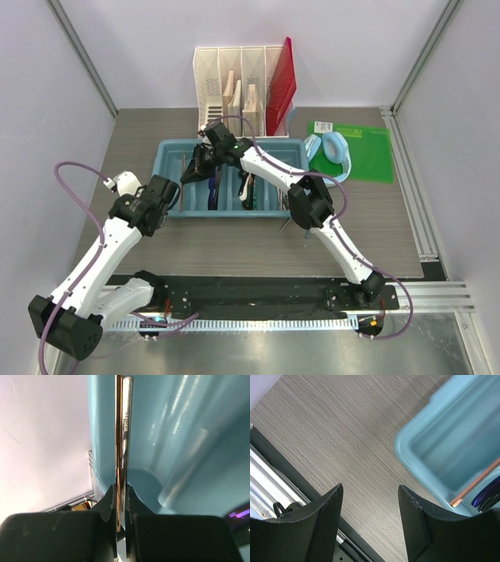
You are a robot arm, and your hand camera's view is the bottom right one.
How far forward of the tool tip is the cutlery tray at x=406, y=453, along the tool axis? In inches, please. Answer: 2.4 inches
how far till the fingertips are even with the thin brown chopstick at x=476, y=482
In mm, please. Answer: 50 millimetres
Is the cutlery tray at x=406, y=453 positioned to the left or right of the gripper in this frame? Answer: Right
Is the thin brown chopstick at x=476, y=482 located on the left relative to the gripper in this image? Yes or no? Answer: No
